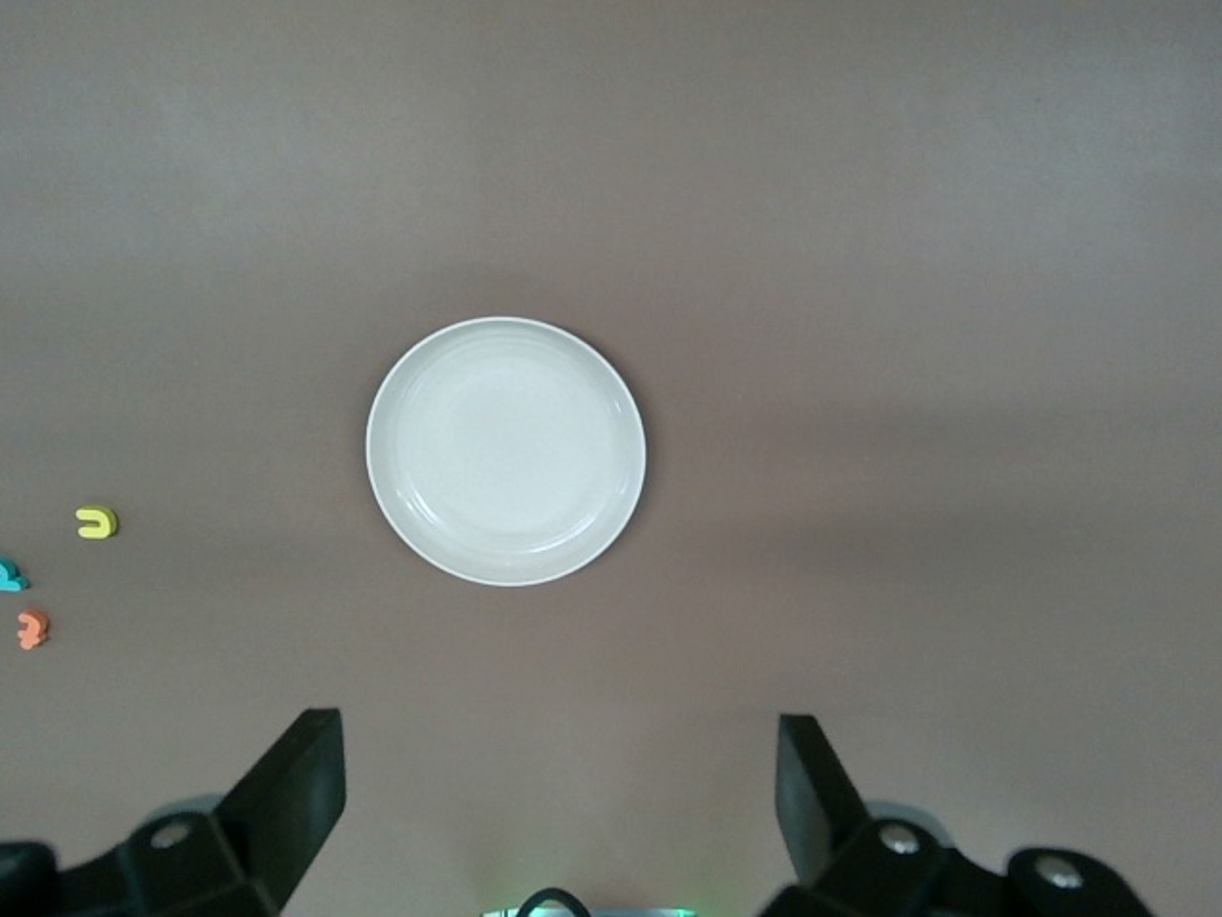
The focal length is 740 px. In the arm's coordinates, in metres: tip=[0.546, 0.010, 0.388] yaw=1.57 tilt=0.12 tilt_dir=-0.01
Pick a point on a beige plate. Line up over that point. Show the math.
Beige plate: at (506, 451)
Spot straight below the gripper: (596, 417)
Offset right in the picture ≈ -0.066 m
Offset up in the picture ≈ -0.026 m
Picture right, in the arm's axes = (cos(yaw), sin(yaw)) = (cos(1.57), sin(1.57)) = (0.001, 1.000)
Picture up, in the arm's axes = (-sin(yaw), cos(yaw)) = (-1.000, 0.001)
Move = offset right * picture right + offset up * picture up = -0.066 * (0.001, 1.000) + (-0.026) * (-1.000, 0.001) = (0.026, -0.066) m
Goal = tip + move = (0.546, 0.010) + (0.026, -0.066) = (0.572, -0.056) m
Distance to move = sqrt(0.026^2 + (-0.066)^2) = 0.071 m
Lined up already (within 0.02 m)? 0.071 >= 0.02, so no
